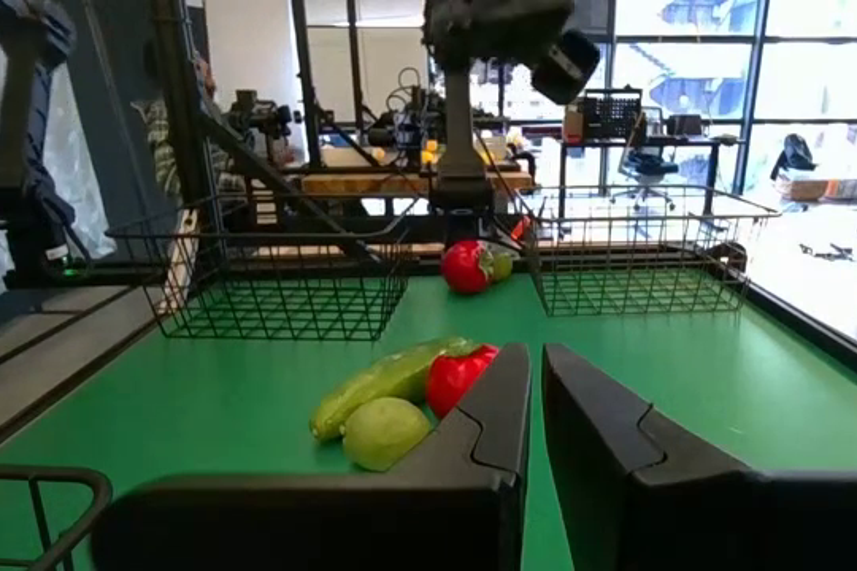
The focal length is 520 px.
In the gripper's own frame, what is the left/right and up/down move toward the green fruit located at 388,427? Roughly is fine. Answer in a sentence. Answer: Aligning the claw with the green fruit located at 388,427 in the gripper frame takes 9 cm to the left and 16 cm down.
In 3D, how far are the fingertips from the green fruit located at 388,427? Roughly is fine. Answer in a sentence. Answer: The distance separating the green fruit located at 388,427 from the fingertips is 27 cm.
